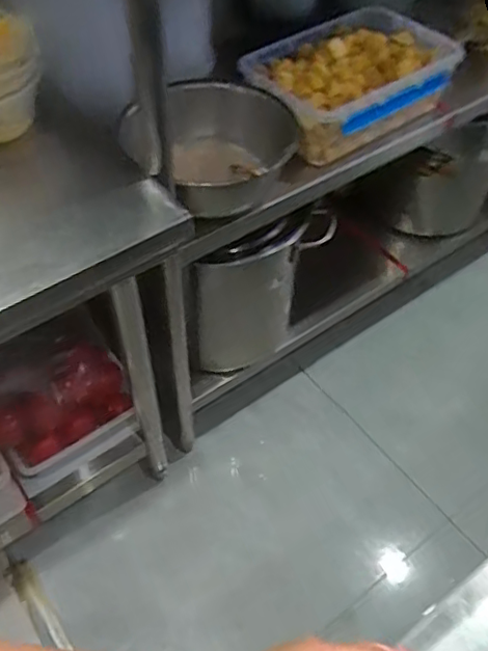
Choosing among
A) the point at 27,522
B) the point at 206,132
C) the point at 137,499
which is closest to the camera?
the point at 206,132

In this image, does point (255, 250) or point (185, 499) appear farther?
point (185, 499)

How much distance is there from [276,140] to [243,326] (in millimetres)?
372

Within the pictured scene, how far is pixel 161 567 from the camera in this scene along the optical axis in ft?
4.47

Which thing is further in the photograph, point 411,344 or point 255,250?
point 411,344

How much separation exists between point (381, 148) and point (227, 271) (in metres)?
0.36

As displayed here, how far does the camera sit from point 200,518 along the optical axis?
140.2 centimetres

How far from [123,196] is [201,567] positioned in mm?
919

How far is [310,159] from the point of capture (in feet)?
3.53

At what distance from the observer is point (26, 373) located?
1.13 m

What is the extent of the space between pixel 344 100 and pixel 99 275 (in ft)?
2.01

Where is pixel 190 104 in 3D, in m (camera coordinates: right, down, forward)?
(-0.091, -0.376, 1.043)

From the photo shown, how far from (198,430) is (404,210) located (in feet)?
2.65

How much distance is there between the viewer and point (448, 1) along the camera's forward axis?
132.8cm

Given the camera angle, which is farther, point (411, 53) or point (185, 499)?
point (185, 499)

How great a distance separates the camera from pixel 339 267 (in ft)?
5.85

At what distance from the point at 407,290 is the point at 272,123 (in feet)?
2.71

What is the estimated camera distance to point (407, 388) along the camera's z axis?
155.4cm

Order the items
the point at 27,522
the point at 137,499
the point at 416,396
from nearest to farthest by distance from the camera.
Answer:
the point at 27,522
the point at 137,499
the point at 416,396

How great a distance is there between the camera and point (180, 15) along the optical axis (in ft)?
3.17

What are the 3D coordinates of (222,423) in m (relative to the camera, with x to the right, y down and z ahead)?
(-0.052, 0.238, 1.489)

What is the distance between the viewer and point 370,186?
5.208 ft

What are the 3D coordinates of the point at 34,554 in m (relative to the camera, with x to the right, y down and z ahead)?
(-0.452, 0.496, 1.304)
